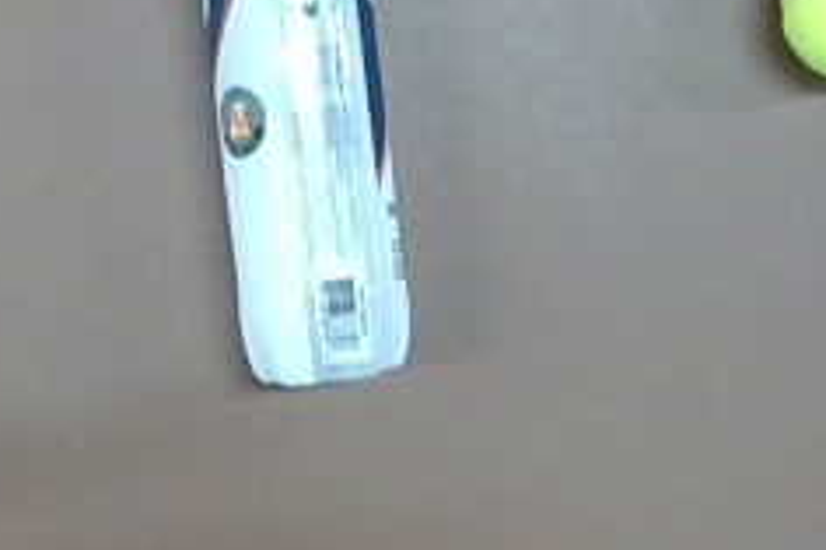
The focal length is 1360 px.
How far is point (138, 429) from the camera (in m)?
0.657
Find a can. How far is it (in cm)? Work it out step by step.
Pixel: (299, 103)
Opposite edges: (219, 141), (386, 121)
Size in pixels = sqrt((386 - 219)**2 + (141 - 121)**2) = 168 px
Real size ~ 7.2 cm
Distance from the camera = focal length * real size / size in pixels = 1360 * 7.2 / 168 = 58.3 cm
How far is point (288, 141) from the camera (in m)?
0.569
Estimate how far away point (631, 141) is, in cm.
62.8
